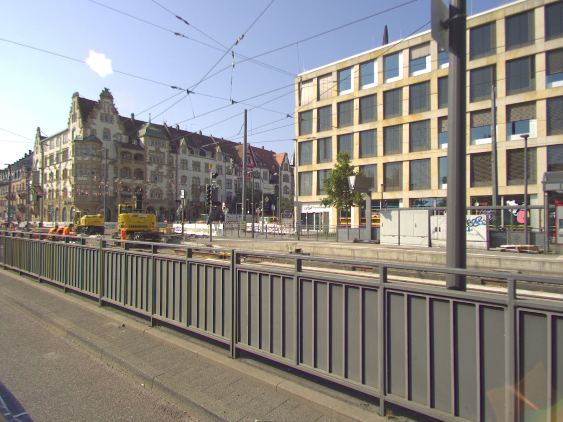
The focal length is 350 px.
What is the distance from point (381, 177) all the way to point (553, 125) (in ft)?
47.2

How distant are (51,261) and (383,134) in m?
35.5

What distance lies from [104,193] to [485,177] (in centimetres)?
5542

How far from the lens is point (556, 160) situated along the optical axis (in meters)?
28.3

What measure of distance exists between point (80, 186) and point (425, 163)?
186 ft

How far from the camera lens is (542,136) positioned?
93.7 feet

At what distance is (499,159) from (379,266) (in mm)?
24158

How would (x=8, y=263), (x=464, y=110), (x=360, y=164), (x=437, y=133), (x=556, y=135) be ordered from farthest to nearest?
(x=360, y=164) > (x=437, y=133) > (x=556, y=135) > (x=8, y=263) > (x=464, y=110)

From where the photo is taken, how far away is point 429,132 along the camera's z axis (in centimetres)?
3435

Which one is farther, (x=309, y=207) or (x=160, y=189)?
(x=160, y=189)

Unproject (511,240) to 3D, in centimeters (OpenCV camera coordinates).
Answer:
(945, 120, 1478)

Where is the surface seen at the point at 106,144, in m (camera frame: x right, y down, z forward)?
(-32.93, -12.23, 65.02)

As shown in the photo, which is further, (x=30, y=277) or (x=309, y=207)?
(x=309, y=207)

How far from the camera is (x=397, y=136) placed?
1435 inches

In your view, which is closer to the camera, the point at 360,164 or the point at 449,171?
the point at 449,171

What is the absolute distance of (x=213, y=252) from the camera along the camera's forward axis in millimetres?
18312

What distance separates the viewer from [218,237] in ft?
90.0

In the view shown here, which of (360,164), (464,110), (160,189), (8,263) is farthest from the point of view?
(160,189)

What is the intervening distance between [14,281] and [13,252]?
3.91 ft

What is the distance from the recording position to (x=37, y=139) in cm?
7779

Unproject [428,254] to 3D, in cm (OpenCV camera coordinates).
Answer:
(512, 148, 1245)

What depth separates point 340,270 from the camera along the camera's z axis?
11.9 meters

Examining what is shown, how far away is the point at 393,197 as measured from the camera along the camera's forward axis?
1426 inches
